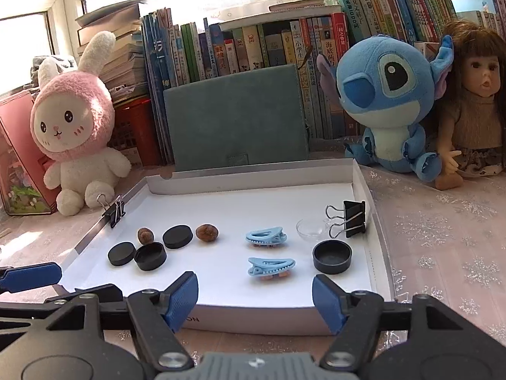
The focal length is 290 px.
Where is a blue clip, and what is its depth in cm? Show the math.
Position in the image: (272, 236)
Opposite edges: (248, 241), (285, 234)
Apparent size = sqrt((285 - 248)^2 + (241 - 234)^2) = 38 px
Physical size ≈ 3.6 cm
Distance from the camera = focal length * physical size / apparent size = 290 * 3.6 / 38 = 27.5 cm
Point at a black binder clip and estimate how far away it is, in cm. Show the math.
Position in the image: (353, 219)
Opposite edges: (344, 201), (347, 237)
Apparent size = sqrt((347 - 344)^2 + (237 - 201)^2) = 36 px
Physical size ≈ 3.5 cm
Distance from the camera = focal length * physical size / apparent size = 290 * 3.5 / 36 = 28.2 cm
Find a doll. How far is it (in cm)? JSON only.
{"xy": [477, 143], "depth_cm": 31.4}
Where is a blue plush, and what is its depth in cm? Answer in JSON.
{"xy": [383, 82], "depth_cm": 28.7}
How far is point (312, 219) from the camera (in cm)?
30.1
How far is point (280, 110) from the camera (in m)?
0.399
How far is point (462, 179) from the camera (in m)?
0.307
